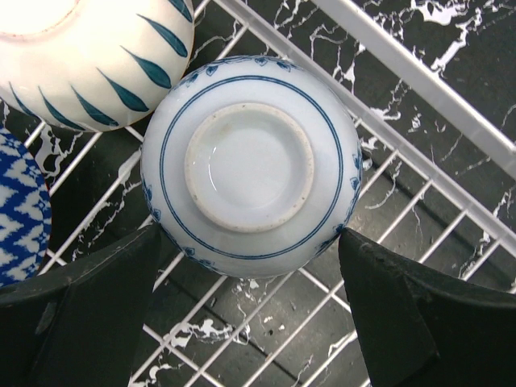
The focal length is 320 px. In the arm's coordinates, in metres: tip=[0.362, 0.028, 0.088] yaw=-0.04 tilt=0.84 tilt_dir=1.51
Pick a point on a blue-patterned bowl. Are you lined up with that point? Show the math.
Blue-patterned bowl: pixel (14, 211)
Where the gripper would land, going straight down: (248, 235)
Gap right in the image ≈ -0.114 m
Gap up in the image ≈ 0.011 m
Image right, in the arm's axes = (cos(yaw), sin(yaw)) = (cos(-0.04), sin(-0.04)) = (0.999, -0.040)
Image up, in the arm's axes = (-sin(yaw), cos(yaw)) = (0.040, 0.999)
Move = gap right × image right + gap up × image up = -0.114 × (0.999, -0.040) + 0.011 × (0.040, 0.999) = (-0.113, 0.016) m
Goal = tip + move = (0.362, 0.028) + (-0.113, 0.016) = (0.249, 0.044) m
Length of the move = √((-0.113)² + 0.016²) = 0.114 m
Lined up (within 0.02 m)? 0.114 ≥ 0.02, so no
